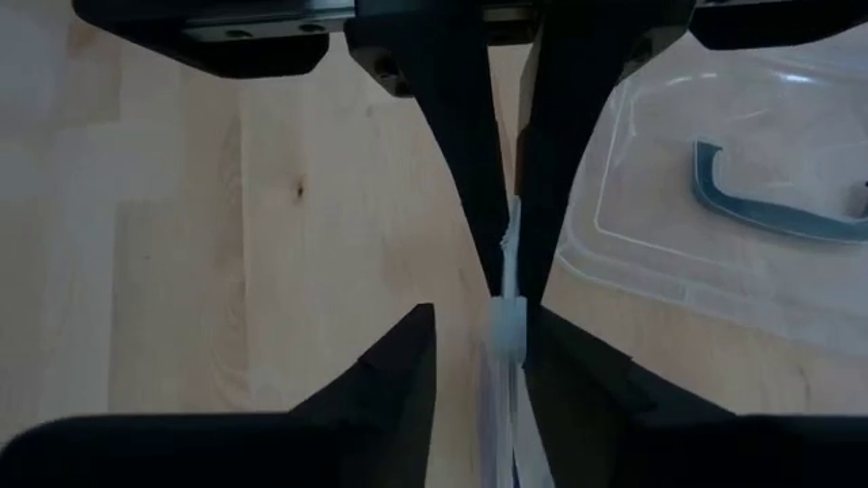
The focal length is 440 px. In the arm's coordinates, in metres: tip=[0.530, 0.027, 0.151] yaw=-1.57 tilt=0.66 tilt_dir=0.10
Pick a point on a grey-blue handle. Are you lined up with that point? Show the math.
Grey-blue handle: pixel (781, 218)
Going straight down, the gripper lands at: (478, 356)
Error right in the picture ≈ 0.173 m
Error up in the picture ≈ 0.074 m
Picture right, in the arm's axes = (cos(yaw), sin(yaw)) = (cos(-1.57), sin(-1.57)) = (0.001, -1.000)
Picture up, in the arm's axes = (-sin(yaw), cos(yaw)) = (1.000, 0.001)
Move = error right · picture right + error up · picture up = 0.173 · (0.001, -1.000) + 0.074 · (1.000, 0.001) = (0.074, -0.173) m
New position = tip + move = (0.530, 0.027) + (0.074, -0.173) = (0.604, -0.146) m
Distance to move = √(0.074² + (-0.173)²) = 0.188 m
Lined up (within 0.02 m)? 0.188 ≥ 0.02, so no
